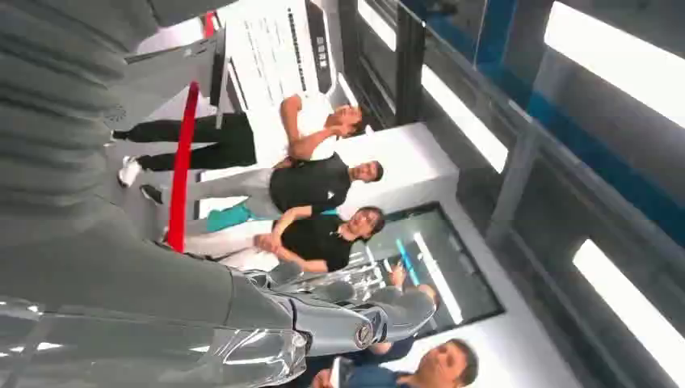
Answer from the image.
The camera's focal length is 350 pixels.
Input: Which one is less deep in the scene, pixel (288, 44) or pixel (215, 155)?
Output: Pixel (215, 155).
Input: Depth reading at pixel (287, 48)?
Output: 7.37 metres.
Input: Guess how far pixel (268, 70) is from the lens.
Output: 7.52 metres.
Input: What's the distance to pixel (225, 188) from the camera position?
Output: 2.64 metres.
